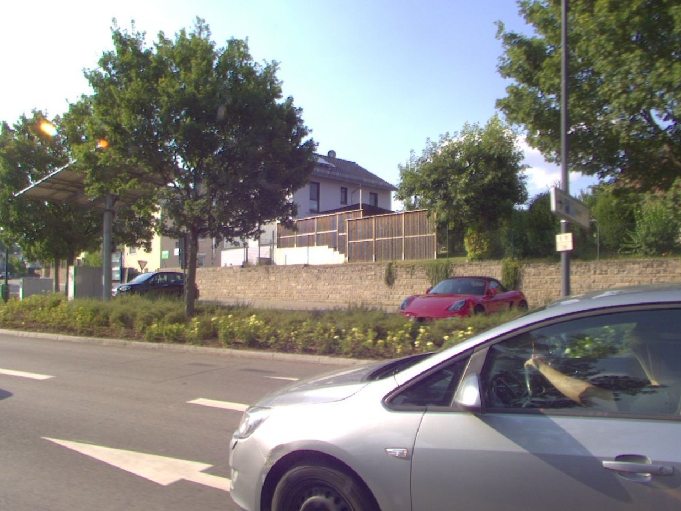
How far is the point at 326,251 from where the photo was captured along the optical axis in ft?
111

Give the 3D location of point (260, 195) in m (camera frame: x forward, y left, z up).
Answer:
(14.16, 2.10, 1.51)

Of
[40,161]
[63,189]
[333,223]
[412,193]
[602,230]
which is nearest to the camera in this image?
[63,189]

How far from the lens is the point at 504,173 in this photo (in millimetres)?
24509

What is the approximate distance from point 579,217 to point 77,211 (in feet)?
62.7

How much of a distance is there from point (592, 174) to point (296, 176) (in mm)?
6787

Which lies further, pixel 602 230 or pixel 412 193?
pixel 412 193

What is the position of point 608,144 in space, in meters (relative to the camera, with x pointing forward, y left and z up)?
(10.44, -5.04, 2.00)

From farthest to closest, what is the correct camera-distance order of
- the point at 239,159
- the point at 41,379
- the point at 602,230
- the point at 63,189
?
the point at 602,230
the point at 63,189
the point at 239,159
the point at 41,379

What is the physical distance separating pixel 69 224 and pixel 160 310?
31.1ft

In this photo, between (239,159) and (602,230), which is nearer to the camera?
(239,159)

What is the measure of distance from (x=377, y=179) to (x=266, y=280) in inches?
738

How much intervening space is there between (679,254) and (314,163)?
540 inches

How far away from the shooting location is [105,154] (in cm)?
1458

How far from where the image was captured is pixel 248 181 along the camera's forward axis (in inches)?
488

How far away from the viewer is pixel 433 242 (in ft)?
90.5

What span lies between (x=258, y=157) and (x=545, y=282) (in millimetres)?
13280

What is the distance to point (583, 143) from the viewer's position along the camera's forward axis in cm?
1050

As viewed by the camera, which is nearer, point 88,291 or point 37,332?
point 37,332

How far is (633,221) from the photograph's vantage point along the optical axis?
20238mm

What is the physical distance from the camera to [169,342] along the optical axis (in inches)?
460

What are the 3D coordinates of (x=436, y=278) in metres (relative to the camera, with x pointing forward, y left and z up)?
(24.51, -4.30, -1.03)

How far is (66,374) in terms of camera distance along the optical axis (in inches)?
331
